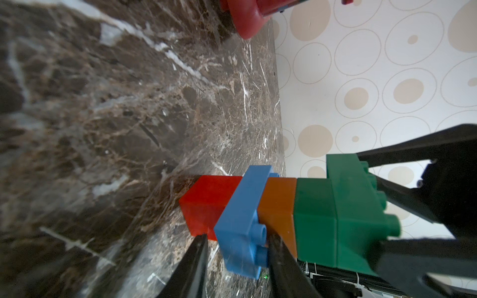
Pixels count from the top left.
Measured from the fingertips, the dark green oblong lego brick located at (315, 208) is 4.7cm away.
